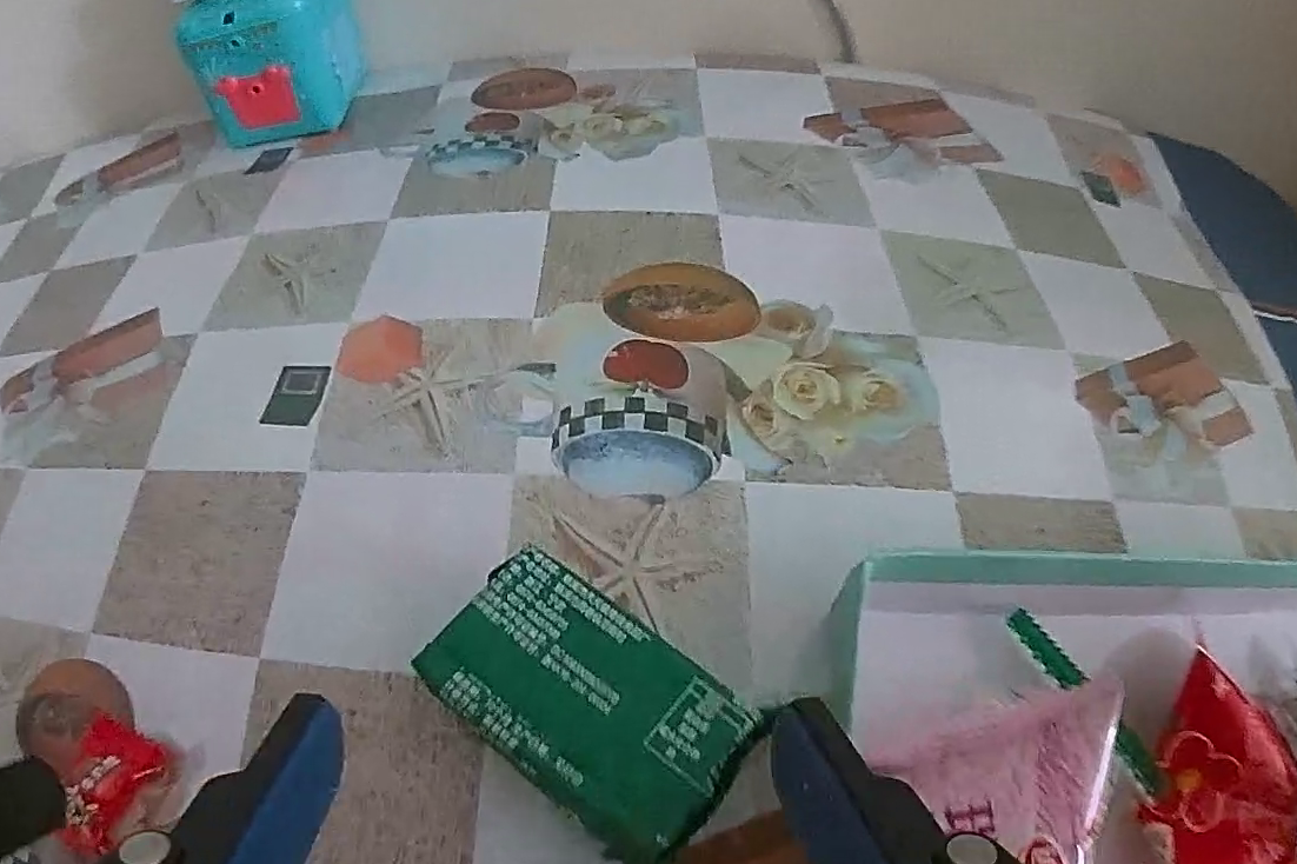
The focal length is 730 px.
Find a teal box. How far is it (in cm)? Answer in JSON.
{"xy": [273, 48], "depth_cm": 27.2}
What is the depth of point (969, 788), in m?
0.10
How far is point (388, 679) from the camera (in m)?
0.18
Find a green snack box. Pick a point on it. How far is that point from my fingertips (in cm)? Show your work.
Where the fingertips would meet: pixel (556, 708), depth ≈ 12.9 cm
Green snack box: pixel (580, 697), depth ≈ 15.1 cm
Ahead = object depth - fingertip depth = 15.1 - 12.9 = 2.2 cm
Right of the fingertips ≈ 0.5 cm
Down from the fingertips ≈ 0.4 cm
Straight-line distance = √(ahead² + right² + down²) = √(2.2² + 0.5² + 0.4²) = 2.3 cm
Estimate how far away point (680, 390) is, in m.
0.22
